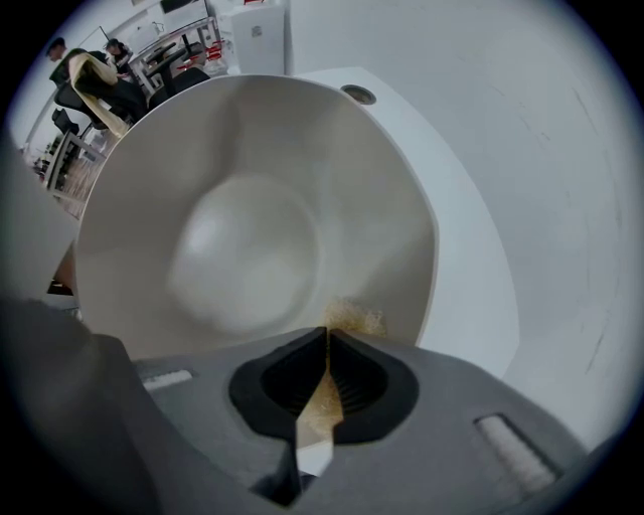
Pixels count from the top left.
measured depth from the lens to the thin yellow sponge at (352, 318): 12 cm.
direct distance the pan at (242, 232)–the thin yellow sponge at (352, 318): 14 cm.
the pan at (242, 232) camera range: 15 cm.
